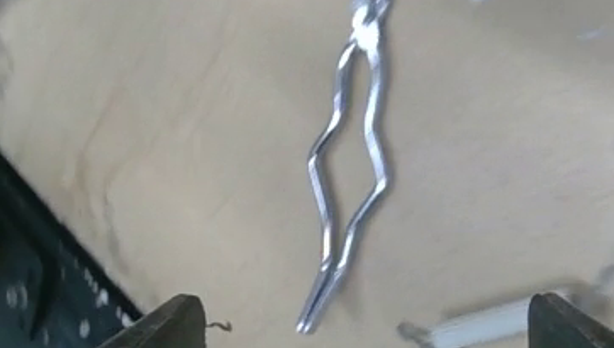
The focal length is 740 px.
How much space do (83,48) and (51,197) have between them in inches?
3.74

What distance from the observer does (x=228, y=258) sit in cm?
33.1

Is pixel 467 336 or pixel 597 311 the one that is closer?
pixel 597 311

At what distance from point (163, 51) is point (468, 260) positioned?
166 millimetres

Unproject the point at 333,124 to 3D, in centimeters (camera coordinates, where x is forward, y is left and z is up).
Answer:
(27.3, -1.0, 1.8)

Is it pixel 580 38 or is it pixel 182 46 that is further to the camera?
pixel 182 46

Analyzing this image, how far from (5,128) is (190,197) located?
0.522 ft

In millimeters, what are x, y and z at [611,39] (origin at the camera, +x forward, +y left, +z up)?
(201, -85, 37)

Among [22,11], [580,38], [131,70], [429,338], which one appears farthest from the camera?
[22,11]

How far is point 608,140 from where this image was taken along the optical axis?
8.14 inches

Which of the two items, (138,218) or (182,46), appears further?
(138,218)

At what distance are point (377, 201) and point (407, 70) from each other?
49mm

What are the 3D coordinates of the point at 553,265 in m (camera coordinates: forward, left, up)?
(0.225, -0.078, -0.029)

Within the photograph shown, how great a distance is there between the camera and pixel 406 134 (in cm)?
25.4

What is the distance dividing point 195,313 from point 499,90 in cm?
13.0

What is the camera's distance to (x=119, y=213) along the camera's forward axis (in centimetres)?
38.1

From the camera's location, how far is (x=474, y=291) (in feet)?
0.81

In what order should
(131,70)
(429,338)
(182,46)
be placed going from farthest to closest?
(131,70), (182,46), (429,338)

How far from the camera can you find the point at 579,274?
22.0 centimetres

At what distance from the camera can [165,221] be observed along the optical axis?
35.6 centimetres

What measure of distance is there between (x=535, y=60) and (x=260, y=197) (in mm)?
134

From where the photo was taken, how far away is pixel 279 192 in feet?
0.99

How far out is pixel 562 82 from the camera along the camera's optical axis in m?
0.21
